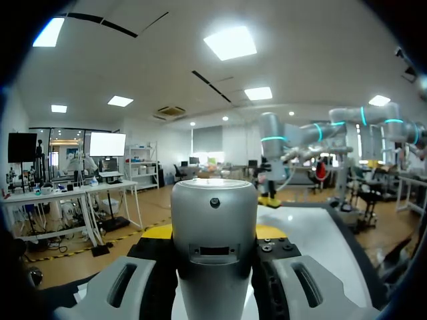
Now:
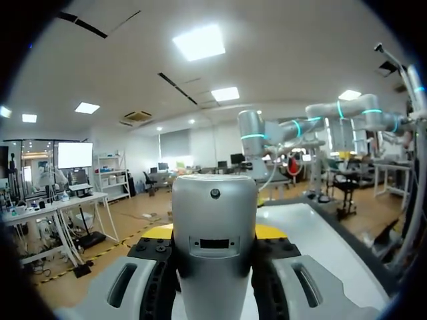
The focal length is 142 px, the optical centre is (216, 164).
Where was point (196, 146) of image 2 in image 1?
[228, 143]
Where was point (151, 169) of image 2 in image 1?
[182, 163]
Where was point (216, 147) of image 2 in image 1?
[248, 145]
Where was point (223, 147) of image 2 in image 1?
[255, 145]
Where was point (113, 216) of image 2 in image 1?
[139, 204]
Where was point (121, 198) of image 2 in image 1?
[149, 188]
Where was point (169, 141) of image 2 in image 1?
[202, 136]
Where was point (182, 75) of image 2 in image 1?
[215, 73]
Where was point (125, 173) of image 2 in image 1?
[156, 165]
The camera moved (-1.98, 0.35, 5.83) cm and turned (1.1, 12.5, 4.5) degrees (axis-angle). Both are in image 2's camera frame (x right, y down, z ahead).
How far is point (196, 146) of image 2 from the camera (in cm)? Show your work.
In image 1: (228, 143)
Lens distortion: small
Corrected for the turn = (228, 143) rotated by (-1.1, -12.5, -4.5) degrees = (195, 146)
Shift in x = 195 − 196 = -1 px, too small to triangulate
Estimated depth ≈ 532.8 cm
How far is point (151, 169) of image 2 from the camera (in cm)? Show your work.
In image 1: (182, 163)
Lens distortion: too large to triangulate
Estimated depth ≈ 541.7 cm
